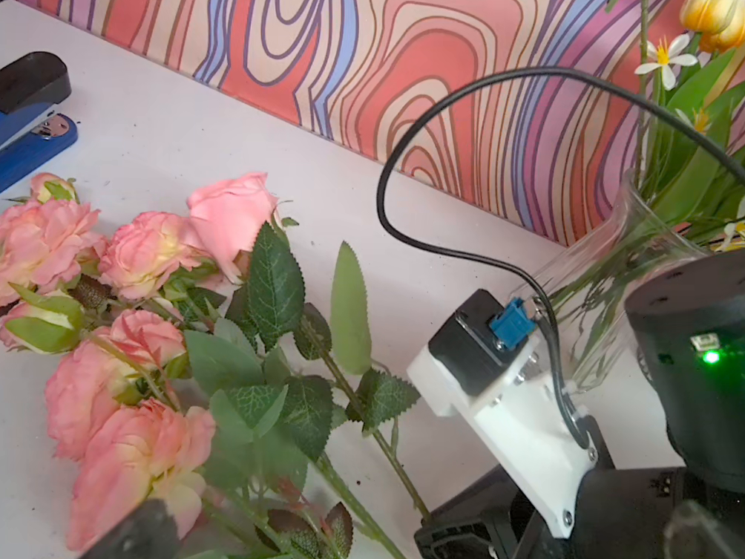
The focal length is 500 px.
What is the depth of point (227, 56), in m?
0.55
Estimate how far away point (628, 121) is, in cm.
60.0
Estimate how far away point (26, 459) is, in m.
0.25
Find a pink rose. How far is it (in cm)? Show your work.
Location: (149, 450)
Edges: (80, 471), (204, 488)
Span in the image = sqrt((204 - 80)^2 + (488 - 471)^2) = 125 px
True span: about 5.2 cm
Distance from the camera = focal length * true span / span in the image = 500 * 5.2 / 125 = 20.8 cm
